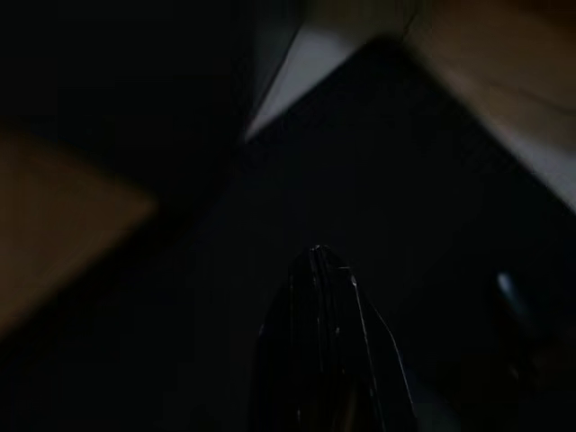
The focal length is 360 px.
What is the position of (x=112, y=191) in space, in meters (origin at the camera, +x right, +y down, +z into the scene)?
(-0.395, -0.058, 0.802)

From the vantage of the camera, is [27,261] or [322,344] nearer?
[322,344]

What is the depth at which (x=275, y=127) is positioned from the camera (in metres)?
0.697

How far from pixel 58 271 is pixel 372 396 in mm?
907

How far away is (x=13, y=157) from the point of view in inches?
33.27

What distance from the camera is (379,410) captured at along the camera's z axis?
0.210 feet

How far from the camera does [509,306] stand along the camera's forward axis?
569 mm

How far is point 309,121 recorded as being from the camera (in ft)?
2.254

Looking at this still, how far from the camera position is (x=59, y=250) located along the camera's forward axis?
2.631 feet

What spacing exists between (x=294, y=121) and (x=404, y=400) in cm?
66.5

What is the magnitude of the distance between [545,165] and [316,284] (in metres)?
0.694

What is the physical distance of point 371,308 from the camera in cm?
8.3

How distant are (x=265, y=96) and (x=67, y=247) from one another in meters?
0.552

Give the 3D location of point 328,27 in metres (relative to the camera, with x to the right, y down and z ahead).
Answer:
(0.081, -0.388, 0.733)

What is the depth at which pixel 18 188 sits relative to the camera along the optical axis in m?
0.836

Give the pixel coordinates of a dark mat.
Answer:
(422, 179)

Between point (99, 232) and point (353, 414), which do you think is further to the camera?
point (99, 232)

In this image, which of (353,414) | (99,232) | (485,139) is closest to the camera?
(353,414)
